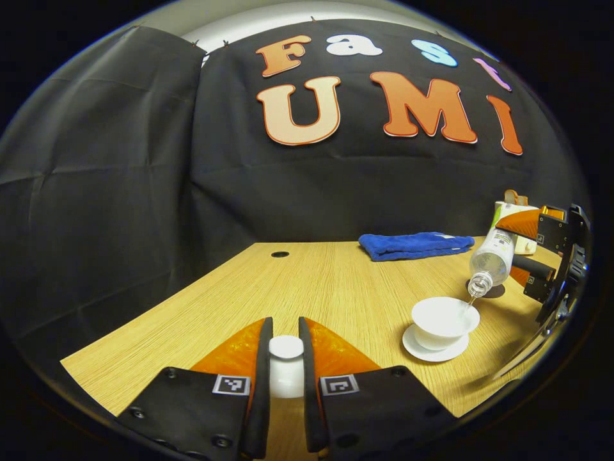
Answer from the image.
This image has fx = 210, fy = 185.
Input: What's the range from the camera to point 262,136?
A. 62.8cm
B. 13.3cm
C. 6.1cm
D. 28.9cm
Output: A
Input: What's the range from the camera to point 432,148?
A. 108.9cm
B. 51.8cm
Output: B
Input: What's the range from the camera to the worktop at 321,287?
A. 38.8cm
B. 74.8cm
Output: A
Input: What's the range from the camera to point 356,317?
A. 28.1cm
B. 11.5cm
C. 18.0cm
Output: A
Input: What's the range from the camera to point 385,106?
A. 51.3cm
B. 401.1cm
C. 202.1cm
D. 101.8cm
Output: A
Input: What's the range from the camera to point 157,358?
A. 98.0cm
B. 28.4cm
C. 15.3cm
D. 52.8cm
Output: C
